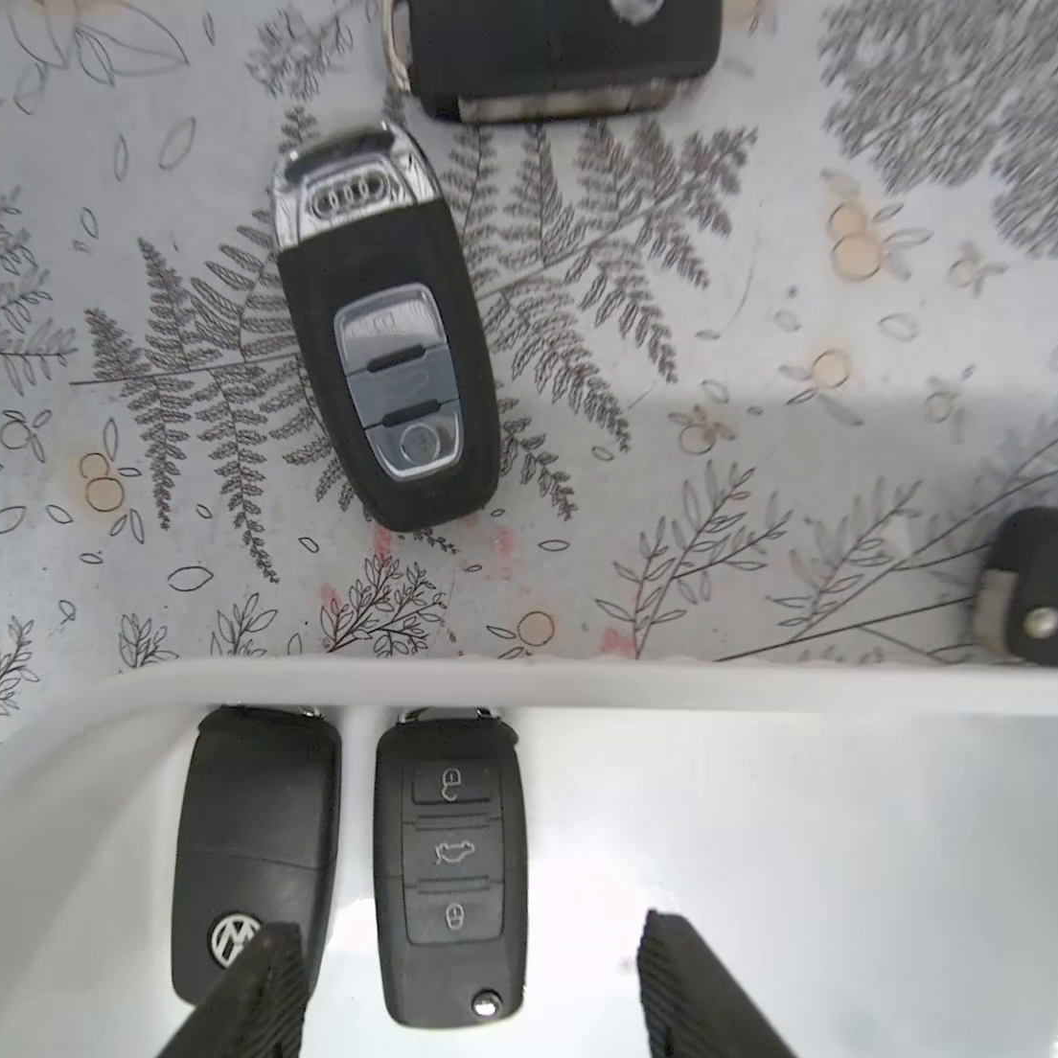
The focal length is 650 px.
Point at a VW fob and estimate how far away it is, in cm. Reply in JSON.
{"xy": [252, 847], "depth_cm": 13.9}
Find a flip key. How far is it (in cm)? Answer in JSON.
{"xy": [556, 50], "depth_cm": 13.1}
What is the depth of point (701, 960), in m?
0.082
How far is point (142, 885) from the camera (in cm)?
14.7
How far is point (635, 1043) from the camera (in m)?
0.160
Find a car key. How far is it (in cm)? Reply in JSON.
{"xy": [449, 857], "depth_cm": 13.9}
